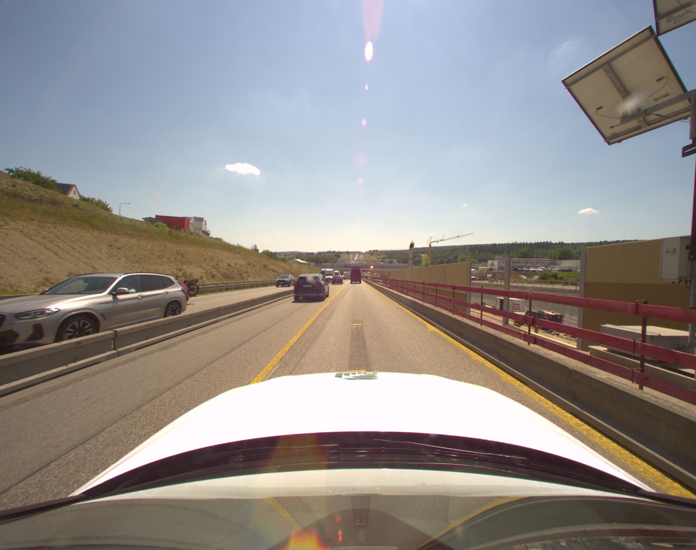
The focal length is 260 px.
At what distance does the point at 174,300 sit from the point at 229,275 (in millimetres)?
31662

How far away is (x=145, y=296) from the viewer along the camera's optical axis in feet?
24.1

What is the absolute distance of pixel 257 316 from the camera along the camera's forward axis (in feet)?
32.5

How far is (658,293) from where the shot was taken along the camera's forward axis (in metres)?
7.29

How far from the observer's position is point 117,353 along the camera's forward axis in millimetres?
5016

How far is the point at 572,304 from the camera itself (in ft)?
13.7

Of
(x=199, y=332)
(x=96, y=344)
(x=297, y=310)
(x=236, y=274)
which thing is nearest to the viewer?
(x=96, y=344)

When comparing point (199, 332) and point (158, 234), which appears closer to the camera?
point (199, 332)

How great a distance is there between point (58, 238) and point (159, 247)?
11.2 meters

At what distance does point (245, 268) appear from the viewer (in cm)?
4821

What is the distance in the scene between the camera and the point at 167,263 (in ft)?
91.8

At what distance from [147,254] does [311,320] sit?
2681 cm

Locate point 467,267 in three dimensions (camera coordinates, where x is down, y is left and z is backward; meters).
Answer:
(-0.48, -8.75, -19.94)

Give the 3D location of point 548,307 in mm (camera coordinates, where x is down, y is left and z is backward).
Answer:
(5166, -30083, -40083)

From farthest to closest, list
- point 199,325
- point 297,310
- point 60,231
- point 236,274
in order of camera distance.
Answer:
point 236,274
point 60,231
point 297,310
point 199,325

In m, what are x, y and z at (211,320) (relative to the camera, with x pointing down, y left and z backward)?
(1.49, 4.52, -8.33)

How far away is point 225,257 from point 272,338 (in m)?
45.2

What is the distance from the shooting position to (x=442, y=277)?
25790 millimetres

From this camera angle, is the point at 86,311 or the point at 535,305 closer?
the point at 86,311

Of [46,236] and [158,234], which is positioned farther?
[158,234]

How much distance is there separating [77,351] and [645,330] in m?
9.19

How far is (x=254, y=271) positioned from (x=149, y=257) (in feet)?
78.0

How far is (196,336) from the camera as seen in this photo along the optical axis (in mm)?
6619
